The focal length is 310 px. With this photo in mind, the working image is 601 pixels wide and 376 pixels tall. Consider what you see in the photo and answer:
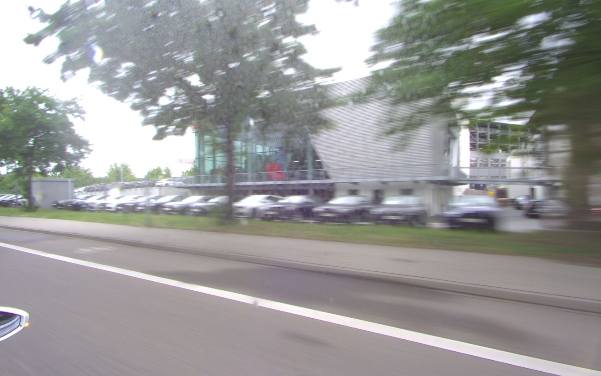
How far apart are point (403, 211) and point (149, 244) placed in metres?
8.67

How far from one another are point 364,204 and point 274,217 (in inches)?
166

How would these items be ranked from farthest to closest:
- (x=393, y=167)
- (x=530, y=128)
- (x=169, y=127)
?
(x=393, y=167) > (x=169, y=127) > (x=530, y=128)

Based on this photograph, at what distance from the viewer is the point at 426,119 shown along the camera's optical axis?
9.73 metres

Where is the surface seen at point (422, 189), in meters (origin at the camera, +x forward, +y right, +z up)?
(26.10, 10.35, 0.33)

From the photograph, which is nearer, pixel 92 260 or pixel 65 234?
pixel 92 260

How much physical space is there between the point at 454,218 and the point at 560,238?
3.30 meters

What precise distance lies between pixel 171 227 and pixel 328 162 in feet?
66.8

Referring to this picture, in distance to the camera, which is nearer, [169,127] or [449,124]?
[449,124]

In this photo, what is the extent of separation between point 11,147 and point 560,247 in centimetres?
3016

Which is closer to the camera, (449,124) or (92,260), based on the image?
(92,260)

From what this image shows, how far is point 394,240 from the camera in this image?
26.7 feet

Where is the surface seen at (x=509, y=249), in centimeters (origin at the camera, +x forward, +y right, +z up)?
(688, 467, -121)

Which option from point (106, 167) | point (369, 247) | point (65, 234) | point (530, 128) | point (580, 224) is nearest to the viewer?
point (369, 247)

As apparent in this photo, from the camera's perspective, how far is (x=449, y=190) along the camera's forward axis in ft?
143

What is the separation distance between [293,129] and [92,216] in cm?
1327

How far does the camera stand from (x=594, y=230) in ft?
25.0

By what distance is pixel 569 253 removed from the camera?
649 centimetres

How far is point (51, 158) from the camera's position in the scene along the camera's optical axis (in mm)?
21308

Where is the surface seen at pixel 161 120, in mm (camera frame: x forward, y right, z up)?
(12683, -5734, 2920)

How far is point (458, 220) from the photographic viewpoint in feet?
33.9

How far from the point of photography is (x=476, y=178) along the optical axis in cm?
2667

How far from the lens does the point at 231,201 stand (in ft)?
40.3
